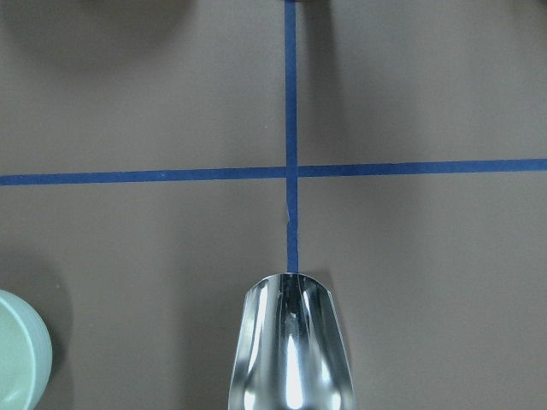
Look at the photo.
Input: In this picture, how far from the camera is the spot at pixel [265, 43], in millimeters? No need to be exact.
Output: 362 millimeters.
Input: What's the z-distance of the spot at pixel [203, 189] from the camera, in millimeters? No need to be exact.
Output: 360 millimeters.
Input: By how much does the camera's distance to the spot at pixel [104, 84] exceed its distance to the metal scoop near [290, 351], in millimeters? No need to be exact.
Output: 57 millimeters.
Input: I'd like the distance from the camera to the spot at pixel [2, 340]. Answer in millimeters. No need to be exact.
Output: 363 millimeters.
